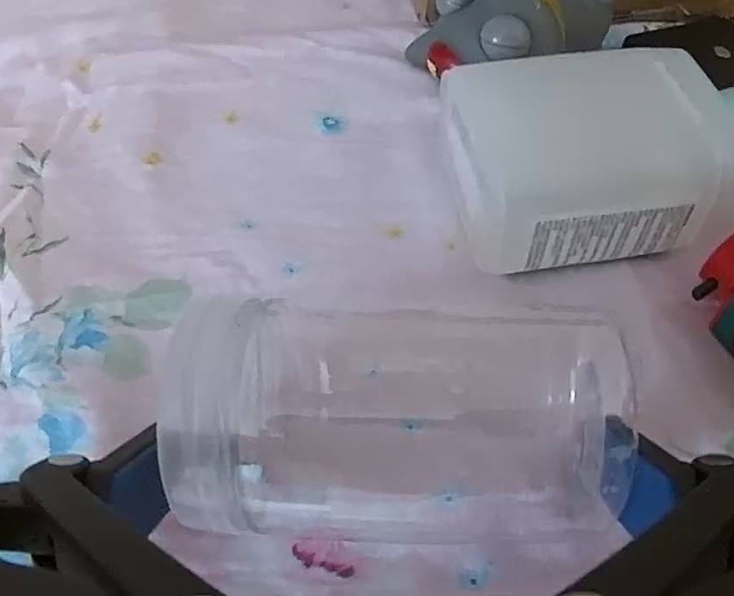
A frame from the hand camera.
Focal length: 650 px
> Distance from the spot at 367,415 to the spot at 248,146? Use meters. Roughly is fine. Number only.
0.13
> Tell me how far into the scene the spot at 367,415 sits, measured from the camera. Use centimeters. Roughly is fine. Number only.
12
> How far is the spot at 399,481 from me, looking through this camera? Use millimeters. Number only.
115
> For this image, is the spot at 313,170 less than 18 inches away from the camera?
yes
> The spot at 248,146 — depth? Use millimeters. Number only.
221
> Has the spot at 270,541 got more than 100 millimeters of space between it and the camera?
yes
